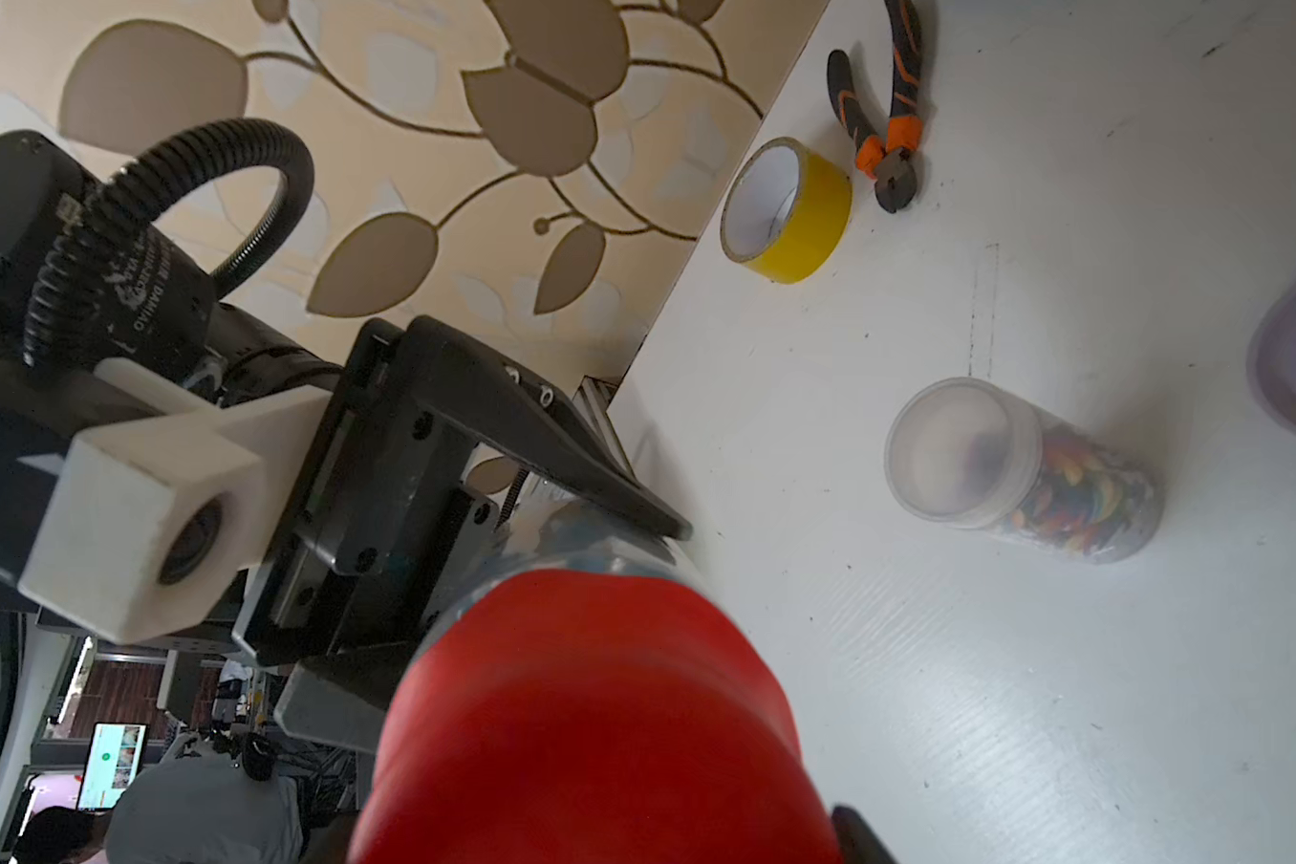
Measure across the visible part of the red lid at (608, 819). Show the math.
True size ≈ 5.7 cm
Edges: (358, 819), (828, 819)
Size in pixels = 828 - 358 = 470 px
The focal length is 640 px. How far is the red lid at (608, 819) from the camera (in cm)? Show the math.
Distance = focal length * true size / size in pixels = 640 * 5.7 / 470 = 7.8 cm
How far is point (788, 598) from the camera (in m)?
0.460
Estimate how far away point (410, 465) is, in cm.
18.4
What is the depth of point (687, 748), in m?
0.075
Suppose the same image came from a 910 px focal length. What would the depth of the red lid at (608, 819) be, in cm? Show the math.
Distance = focal length * true size / size in pixels = 910 * 5.7 / 470 = 11.0 cm
